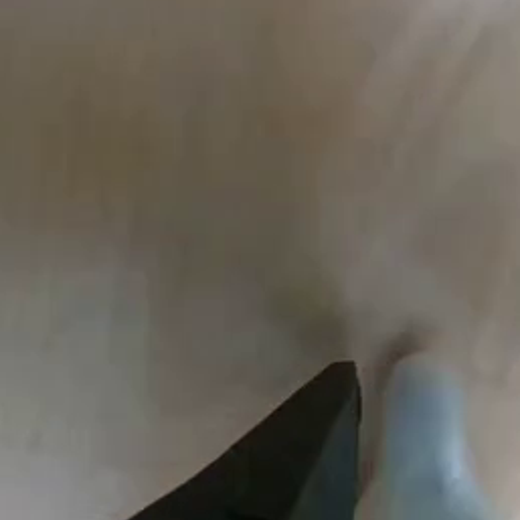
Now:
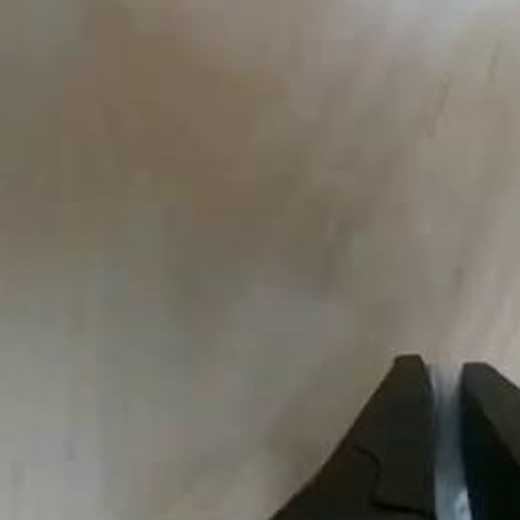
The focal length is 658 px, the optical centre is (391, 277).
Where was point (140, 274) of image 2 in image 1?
[224, 90]
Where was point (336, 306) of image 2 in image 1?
[446, 159]
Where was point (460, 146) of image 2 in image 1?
out of view
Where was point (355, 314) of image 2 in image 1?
[466, 172]
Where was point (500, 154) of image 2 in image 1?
out of view
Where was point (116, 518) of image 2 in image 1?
[162, 401]
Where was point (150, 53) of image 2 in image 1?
out of view
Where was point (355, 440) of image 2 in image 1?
on the gripper
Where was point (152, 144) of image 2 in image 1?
out of view
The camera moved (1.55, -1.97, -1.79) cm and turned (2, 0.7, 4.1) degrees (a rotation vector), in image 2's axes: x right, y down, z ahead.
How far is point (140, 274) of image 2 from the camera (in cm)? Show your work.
In image 1: (224, 90)
Lens distortion: small
Corrected for the turn = (224, 90) rotated by (-2, -0.7, -4.1) degrees = (205, 127)
Parallax in y = 127 - 274 = -147 px
Pixels from centre = 127 - 277 = -150 px
Depth = (focal length * move down - pixels from centre * move ahead) / parallax = (658 * (-1.97) - (-150) * (-1.79)) / (-147) = (-1296.26 - 268.5) / (-147) = -1564.76 / (-147) = 10.6 cm
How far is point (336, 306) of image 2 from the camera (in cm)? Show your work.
In image 1: (446, 159)
Lens distortion: small
Corrected for the turn = (446, 159) rotated by (-2, -0.7, -4.1) degrees = (430, 179)
Parallax in y = 179 - 306 = -127 px
Pixels from centre = 179 - 277 = -98 px
Depth = (focal length * move down - pixels from centre * move ahead) / parallax = (658 * (-1.97) - (-98) * (-1.79)) / (-127) = (-1296.26 - 175.42) / (-127) = -1471.68 / (-127) = 11.6 cm
